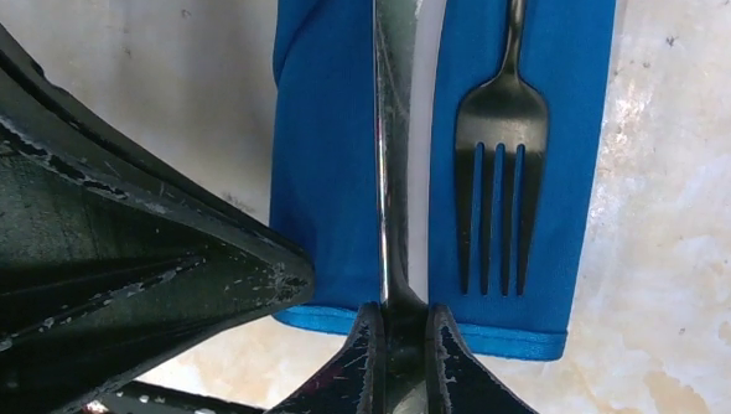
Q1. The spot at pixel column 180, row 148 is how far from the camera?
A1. 18.2 cm

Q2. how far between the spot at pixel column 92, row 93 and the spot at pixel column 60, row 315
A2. 8.9 cm

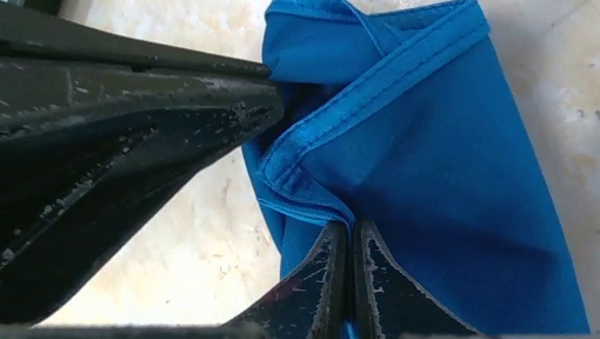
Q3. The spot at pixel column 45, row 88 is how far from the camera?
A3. 8.8 cm

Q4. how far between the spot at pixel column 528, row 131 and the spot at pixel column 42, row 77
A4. 11.6 cm

